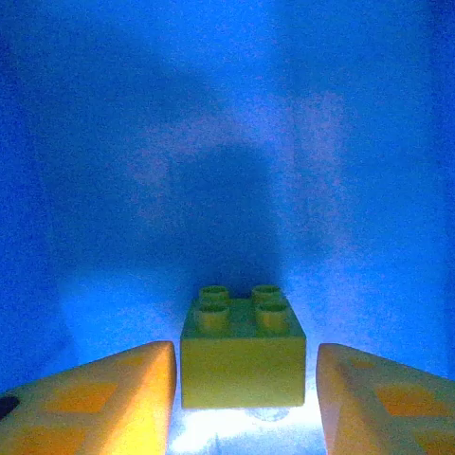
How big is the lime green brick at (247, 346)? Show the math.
Physical span ~ 3.0 cm
Opposite edges: (181, 348), (305, 346)
Apparent span = sqrt((305 - 181)**2 + (348 - 346)**2) = 124 px
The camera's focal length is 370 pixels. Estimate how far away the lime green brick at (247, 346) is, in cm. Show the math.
Distance = focal length * physical span / apparent span = 370 * 3.0 / 124 = 9.0 cm
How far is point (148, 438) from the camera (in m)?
0.07
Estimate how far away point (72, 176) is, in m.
0.11
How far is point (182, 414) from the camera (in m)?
0.13
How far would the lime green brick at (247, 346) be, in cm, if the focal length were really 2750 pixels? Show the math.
Distance = focal length * physical span / apparent span = 2750 * 3.0 / 124 = 66.5 cm
